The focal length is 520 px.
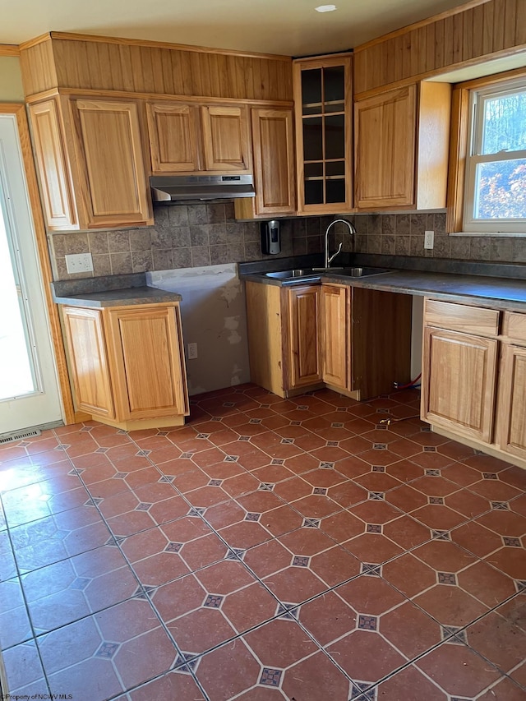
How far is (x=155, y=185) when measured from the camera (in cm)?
332

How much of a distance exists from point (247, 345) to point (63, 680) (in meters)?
2.87

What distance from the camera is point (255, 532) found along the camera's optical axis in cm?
233

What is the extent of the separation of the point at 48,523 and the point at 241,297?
224cm

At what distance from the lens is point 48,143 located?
3.18 metres

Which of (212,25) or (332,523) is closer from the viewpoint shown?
(332,523)

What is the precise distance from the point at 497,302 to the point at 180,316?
6.19 ft

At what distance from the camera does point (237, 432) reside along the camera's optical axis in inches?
133

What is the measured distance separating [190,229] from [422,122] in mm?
1725

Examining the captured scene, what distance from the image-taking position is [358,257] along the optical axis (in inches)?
167

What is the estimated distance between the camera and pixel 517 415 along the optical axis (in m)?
2.58

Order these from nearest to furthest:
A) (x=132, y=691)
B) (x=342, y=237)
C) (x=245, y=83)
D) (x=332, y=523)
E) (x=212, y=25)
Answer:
(x=132, y=691), (x=332, y=523), (x=212, y=25), (x=245, y=83), (x=342, y=237)

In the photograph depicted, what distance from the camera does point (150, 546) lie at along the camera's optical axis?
2273 mm

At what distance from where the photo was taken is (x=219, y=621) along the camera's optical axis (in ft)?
6.03

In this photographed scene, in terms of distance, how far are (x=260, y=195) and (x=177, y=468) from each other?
1988mm

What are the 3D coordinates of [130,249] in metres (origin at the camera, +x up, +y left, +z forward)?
(0.71, 0.93, 3.67)

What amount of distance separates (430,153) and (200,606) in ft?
9.39

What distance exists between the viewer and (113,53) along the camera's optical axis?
3135 millimetres

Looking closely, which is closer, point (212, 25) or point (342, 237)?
point (212, 25)

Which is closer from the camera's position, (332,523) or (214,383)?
(332,523)

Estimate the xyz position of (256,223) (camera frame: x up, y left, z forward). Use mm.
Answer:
(994, 55, 4102)

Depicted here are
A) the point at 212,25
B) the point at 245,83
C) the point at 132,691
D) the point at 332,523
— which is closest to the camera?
the point at 132,691

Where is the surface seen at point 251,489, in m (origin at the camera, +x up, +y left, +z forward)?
(-0.71, 0.06, 2.69)
